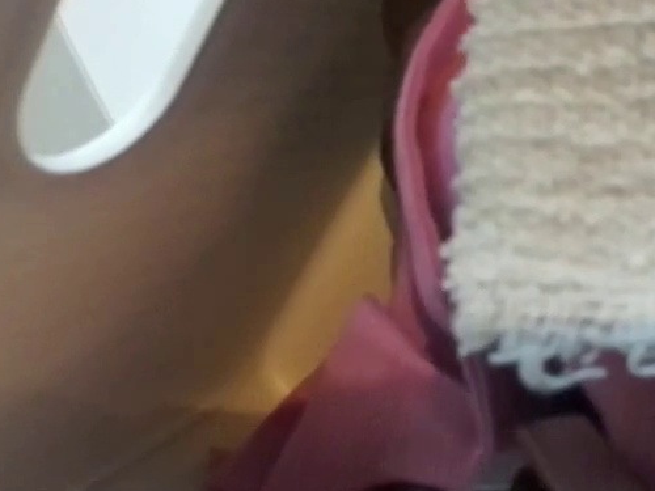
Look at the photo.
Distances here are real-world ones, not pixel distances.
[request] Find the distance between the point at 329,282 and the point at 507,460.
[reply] About 6.1 in.
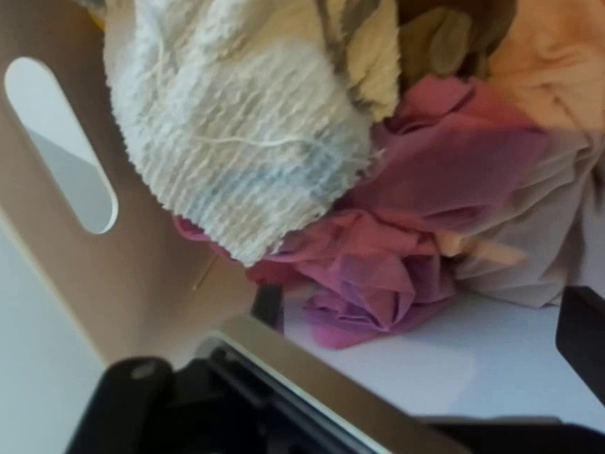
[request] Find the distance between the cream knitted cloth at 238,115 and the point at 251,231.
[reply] About 1.7 in.
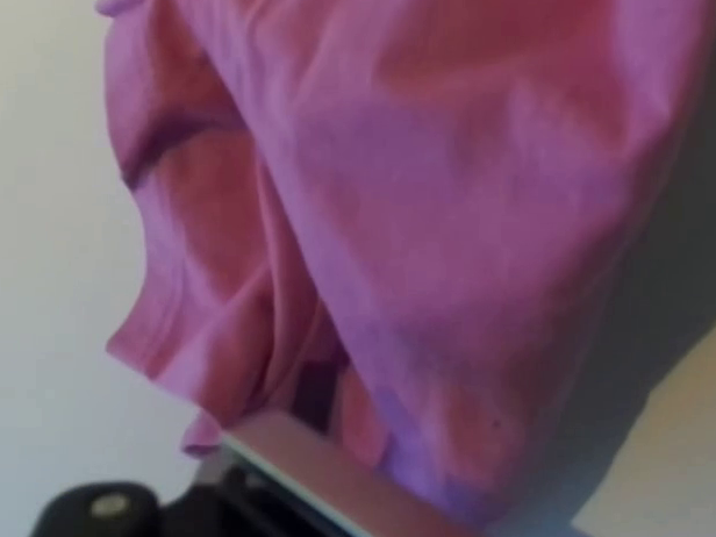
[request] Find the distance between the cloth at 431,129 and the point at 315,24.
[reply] About 1.3 in.
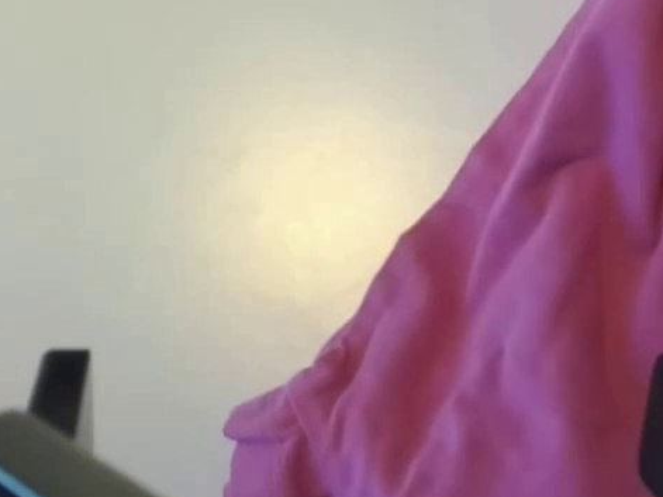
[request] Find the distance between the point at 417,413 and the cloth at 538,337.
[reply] About 1.4 in.
